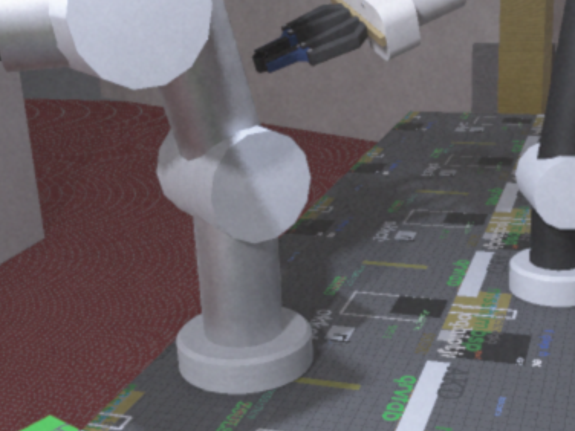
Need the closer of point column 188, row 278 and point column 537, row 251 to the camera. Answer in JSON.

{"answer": "point column 537, row 251"}

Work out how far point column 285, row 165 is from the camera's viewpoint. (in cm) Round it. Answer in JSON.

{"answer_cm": 76}

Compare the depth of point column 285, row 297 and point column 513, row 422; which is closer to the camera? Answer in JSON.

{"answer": "point column 513, row 422"}

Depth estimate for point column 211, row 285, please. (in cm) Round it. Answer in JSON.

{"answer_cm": 80}

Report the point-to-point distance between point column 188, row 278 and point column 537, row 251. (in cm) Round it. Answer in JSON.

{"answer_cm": 200}

